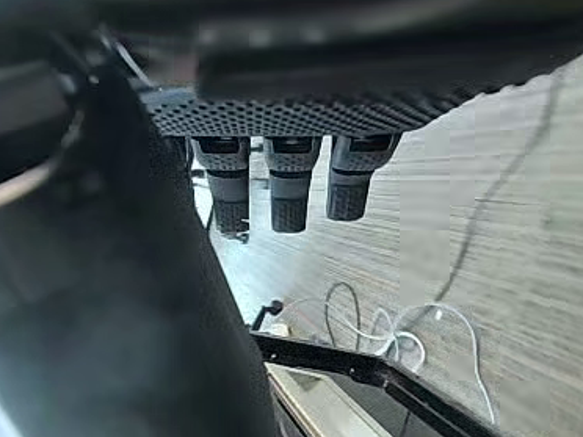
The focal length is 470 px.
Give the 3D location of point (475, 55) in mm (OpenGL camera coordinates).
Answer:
(22, 20, -62)

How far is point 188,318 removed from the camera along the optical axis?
0.197 ft

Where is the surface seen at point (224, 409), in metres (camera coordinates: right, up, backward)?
(-0.010, -0.027, -0.065)

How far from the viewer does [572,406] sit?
29.78 inches

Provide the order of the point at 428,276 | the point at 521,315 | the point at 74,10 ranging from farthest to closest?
the point at 428,276 → the point at 521,315 → the point at 74,10

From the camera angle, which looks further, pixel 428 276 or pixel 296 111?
pixel 428 276

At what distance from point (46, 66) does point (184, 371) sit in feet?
0.13

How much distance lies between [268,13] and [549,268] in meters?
0.96

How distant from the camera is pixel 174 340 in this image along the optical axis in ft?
0.19

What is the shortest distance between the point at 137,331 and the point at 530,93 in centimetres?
118.1

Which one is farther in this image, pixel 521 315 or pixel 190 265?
pixel 521 315

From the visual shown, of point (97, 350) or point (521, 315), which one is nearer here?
point (97, 350)

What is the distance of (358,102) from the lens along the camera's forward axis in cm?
7.2

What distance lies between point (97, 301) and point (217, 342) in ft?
0.06

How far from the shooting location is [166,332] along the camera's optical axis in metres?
0.06

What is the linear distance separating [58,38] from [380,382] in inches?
19.43

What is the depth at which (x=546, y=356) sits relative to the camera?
2.720 feet

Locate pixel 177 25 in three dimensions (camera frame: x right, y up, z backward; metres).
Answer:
(-0.013, 0.021, -0.053)

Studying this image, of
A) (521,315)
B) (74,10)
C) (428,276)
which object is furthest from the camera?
(428,276)

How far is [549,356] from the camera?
823 mm

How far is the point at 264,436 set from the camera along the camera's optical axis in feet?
0.24

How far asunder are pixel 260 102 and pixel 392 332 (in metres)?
1.24

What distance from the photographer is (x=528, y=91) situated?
1.08 metres
